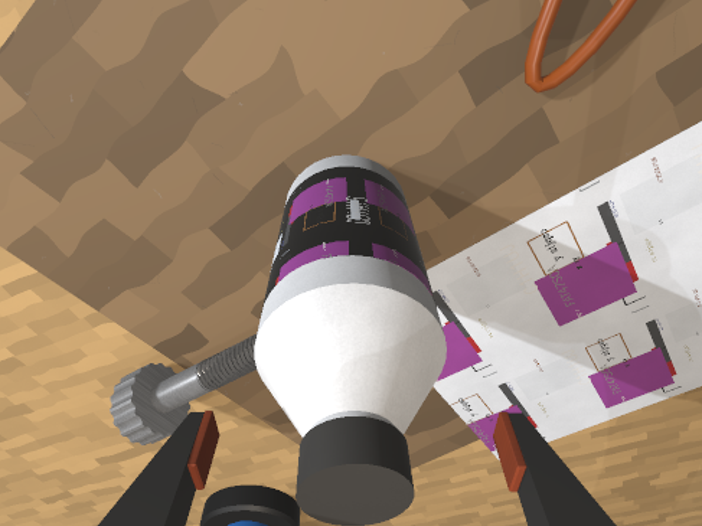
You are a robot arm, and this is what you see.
### What's the distance to the bolt seen at (157, 399) from the camera position? Answer in a sentence.
By my estimate, the bolt seen at (157, 399) is 0.27m from the camera.

### What's the distance to the bottle seen at (349, 339) from the camera position? Answer in a sentence.
By my estimate, the bottle seen at (349, 339) is 0.12m from the camera.

### What's the distance to pixel (614, 493) from the camera position? Answer in a sentence.
By my estimate, pixel (614, 493) is 0.41m from the camera.

### What's the distance to pixel (384, 156) from the camera position? Answer in a sentence.
By my estimate, pixel (384, 156) is 0.22m from the camera.

### What's the distance to pixel (299, 54) from the camera position? Answer in a sentence.
By my estimate, pixel (299, 54) is 0.19m from the camera.

